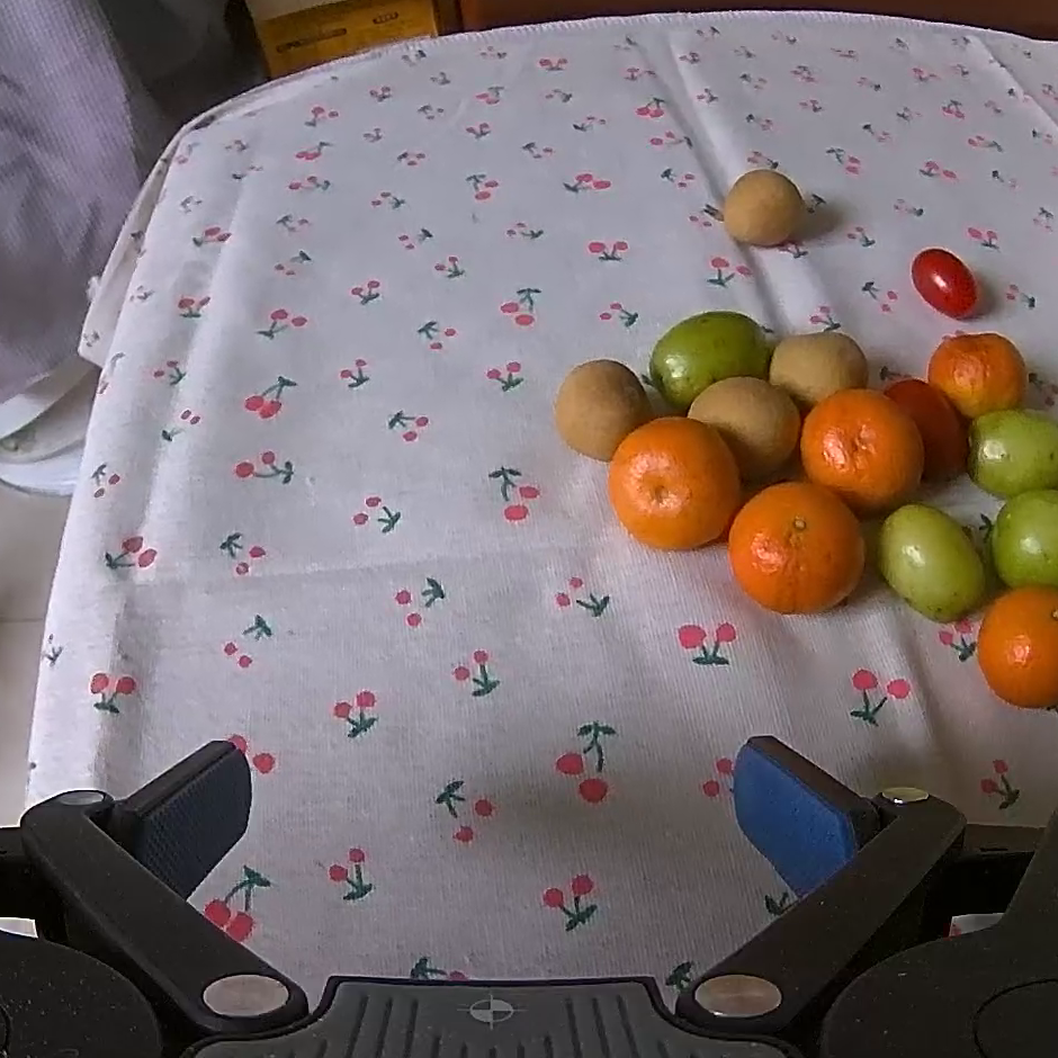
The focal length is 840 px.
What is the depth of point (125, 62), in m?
0.432
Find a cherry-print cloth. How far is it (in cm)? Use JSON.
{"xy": [339, 549], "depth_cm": 22.2}
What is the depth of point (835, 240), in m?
0.273
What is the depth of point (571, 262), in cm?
27.9
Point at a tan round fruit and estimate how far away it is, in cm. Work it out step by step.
Pixel: (759, 418)
Endpoints: (718, 382), (787, 461)
Size in the image = sqrt((787 - 718)**2 + (461 - 382)**2) = 105 px
Actual size ~ 2.7 cm
Distance = focal length * actual size / size in the image = 840 * 2.7 / 105 = 21.6 cm
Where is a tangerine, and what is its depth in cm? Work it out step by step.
Pixel: (671, 478)
Endpoints: (608, 483), (740, 483)
Size in the image = 740 - 608 = 132 px
Actual size ~ 3.2 cm
Distance = focal length * actual size / size in the image = 840 * 3.2 / 132 = 20.4 cm
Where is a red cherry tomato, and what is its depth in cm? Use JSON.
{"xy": [940, 276], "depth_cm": 24.0}
